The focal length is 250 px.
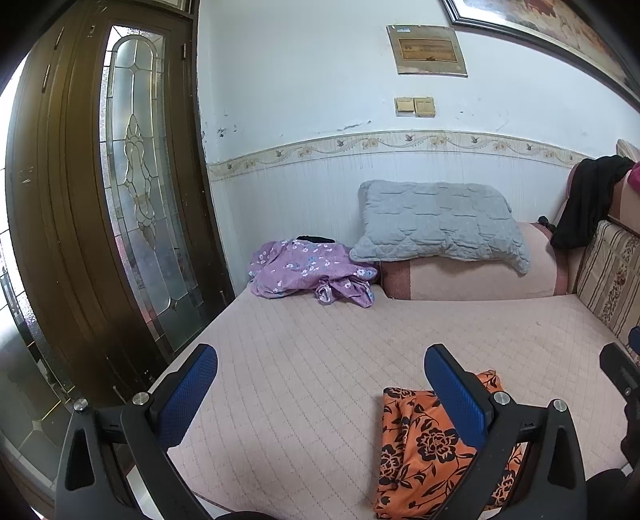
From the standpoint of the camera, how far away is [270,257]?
110.1cm

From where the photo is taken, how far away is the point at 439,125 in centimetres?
81.6

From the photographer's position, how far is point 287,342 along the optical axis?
0.65 metres

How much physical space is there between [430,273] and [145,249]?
1096mm

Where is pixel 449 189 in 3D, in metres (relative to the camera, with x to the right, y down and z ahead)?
(0.506, -0.333, 0.821)

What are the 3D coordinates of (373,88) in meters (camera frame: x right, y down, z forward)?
(0.237, -0.816, 0.830)

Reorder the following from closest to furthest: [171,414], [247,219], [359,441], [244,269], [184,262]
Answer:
[171,414], [359,441], [184,262], [247,219], [244,269]

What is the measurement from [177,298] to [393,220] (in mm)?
971

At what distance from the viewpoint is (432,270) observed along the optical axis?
30.35 inches

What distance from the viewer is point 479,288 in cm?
72.9

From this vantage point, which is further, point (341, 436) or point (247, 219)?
point (247, 219)

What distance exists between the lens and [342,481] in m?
0.28

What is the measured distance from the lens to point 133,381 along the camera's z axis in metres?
0.69

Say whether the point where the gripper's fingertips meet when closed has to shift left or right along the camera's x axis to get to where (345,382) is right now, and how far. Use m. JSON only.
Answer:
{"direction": "right", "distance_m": 0.058}

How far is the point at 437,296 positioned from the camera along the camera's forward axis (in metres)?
0.79

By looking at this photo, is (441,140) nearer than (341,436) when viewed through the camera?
No

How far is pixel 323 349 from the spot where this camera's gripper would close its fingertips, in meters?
0.51

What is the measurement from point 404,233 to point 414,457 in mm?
635

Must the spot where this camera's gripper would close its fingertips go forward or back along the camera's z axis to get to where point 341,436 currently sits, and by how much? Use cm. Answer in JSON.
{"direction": "forward", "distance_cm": 24.0}

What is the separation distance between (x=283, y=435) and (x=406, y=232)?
2.149 ft

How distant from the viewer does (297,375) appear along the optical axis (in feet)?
1.75

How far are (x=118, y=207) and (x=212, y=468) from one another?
0.90m

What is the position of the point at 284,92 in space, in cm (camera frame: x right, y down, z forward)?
(-16.8, -87.7, 93.3)

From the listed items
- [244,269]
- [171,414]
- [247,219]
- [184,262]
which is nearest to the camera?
[171,414]

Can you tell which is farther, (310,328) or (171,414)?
(310,328)

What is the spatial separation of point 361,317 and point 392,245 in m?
0.25

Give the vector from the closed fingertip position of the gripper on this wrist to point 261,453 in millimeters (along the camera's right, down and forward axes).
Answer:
(-102, 281, 213)
